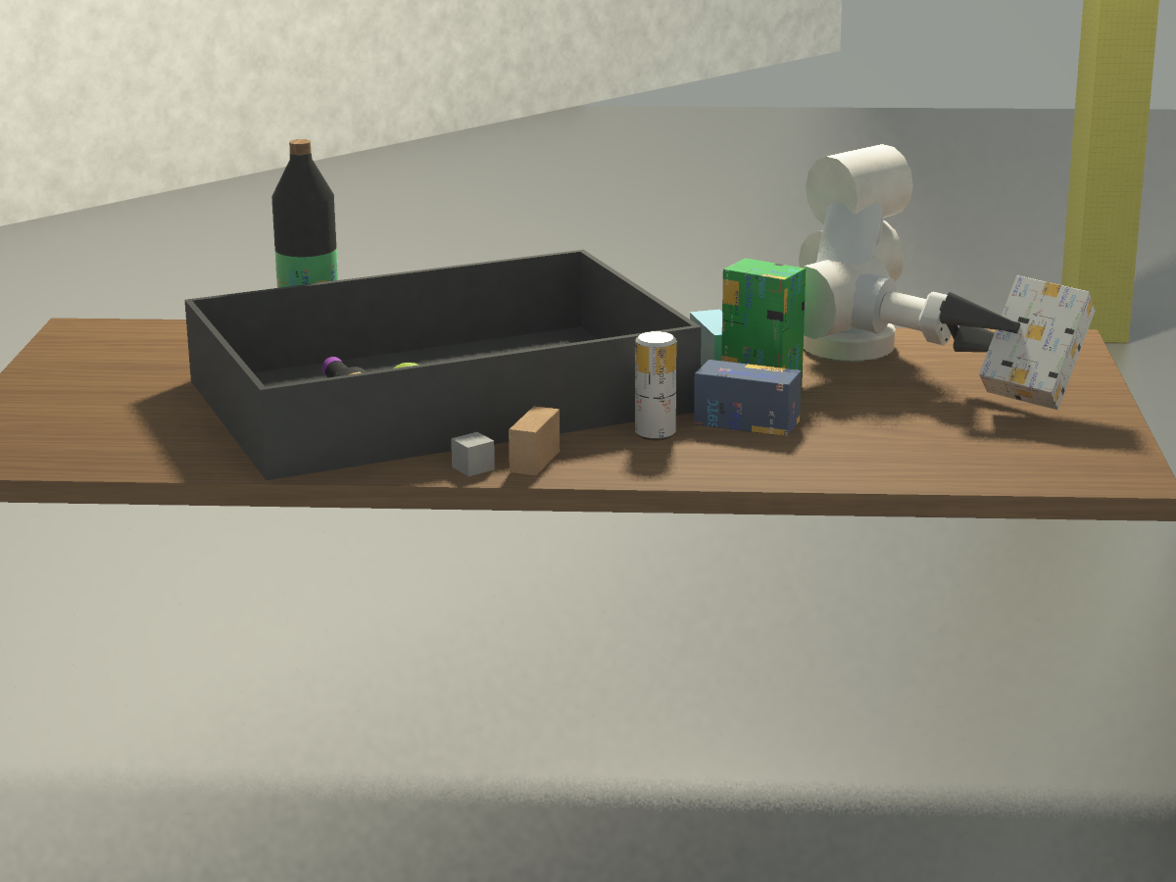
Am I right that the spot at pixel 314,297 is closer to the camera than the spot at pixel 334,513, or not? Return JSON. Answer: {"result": true}
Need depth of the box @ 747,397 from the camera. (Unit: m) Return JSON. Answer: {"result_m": 2.81}
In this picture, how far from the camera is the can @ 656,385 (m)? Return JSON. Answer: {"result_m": 2.77}
